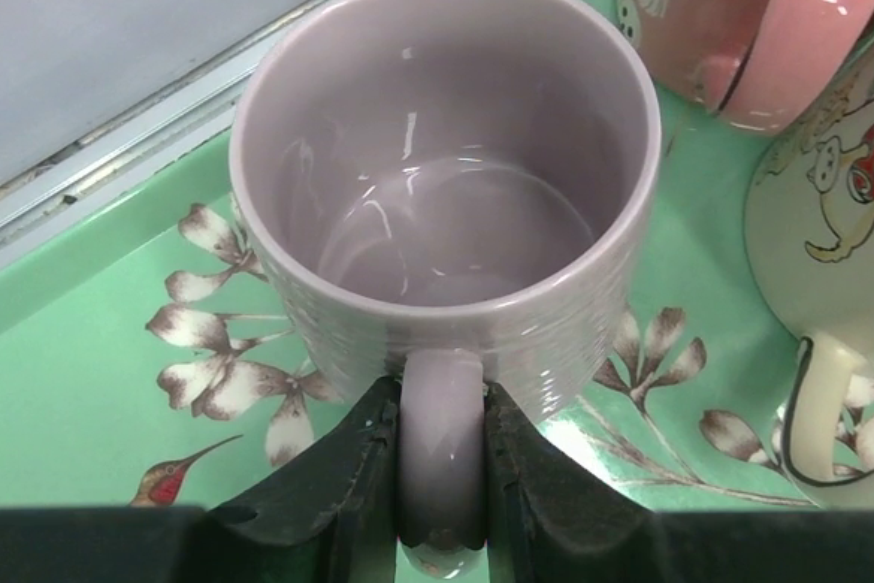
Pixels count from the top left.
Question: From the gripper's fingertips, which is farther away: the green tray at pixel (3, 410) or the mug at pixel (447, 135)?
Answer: green tray

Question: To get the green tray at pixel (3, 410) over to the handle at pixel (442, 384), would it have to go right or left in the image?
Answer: right

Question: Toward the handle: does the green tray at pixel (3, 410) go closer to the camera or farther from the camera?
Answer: closer

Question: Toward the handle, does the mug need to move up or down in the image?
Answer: down

